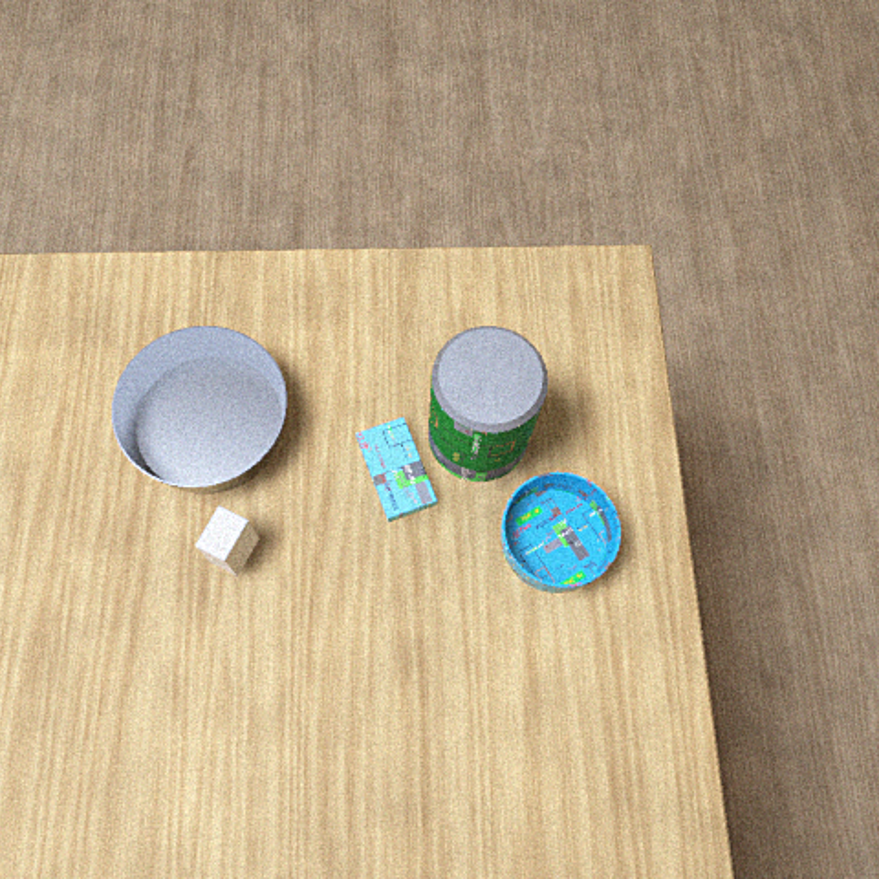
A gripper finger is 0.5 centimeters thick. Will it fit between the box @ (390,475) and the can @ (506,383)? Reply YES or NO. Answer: YES.
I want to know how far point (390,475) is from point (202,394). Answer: 15.7 centimeters.
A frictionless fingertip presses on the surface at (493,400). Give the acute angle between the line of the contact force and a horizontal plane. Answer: 90 deg.
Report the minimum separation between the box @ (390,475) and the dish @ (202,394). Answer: 5.2 centimeters.
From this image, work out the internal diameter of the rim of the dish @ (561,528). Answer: 7.7 centimeters.
